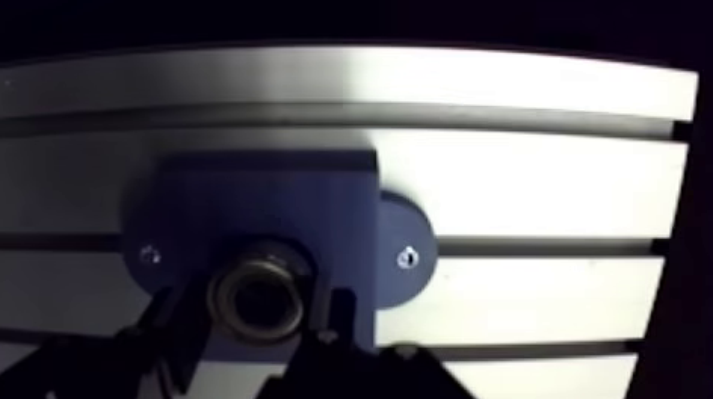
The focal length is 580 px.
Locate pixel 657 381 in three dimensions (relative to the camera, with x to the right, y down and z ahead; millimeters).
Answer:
(794, 468, 1318)

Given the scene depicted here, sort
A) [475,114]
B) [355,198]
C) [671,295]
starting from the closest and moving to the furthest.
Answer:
[355,198], [475,114], [671,295]

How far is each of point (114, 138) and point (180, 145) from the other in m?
0.027

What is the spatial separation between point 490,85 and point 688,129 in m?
0.090

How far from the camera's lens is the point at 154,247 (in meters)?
0.208

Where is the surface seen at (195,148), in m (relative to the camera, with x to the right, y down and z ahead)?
(-0.058, -0.019, 0.203)

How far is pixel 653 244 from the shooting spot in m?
0.226

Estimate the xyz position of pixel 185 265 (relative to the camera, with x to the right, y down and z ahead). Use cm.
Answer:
(-5.9, 2.2, 19.3)

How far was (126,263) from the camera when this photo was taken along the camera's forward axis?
21.0 centimetres

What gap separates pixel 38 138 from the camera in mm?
201

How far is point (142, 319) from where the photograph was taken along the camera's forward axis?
148 mm

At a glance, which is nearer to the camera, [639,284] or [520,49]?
[520,49]

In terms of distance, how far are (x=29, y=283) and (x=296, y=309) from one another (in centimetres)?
13.6

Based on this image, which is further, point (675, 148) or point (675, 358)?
point (675, 358)

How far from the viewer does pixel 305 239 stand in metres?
0.189

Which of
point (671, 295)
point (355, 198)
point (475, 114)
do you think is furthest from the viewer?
point (671, 295)

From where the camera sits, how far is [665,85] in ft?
0.635

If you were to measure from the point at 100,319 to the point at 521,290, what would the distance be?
178 mm

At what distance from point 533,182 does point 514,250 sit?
0.030 metres

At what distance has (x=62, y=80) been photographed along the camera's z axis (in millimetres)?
193

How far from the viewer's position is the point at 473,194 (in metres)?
0.210

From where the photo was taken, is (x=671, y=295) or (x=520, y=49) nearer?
(x=520, y=49)
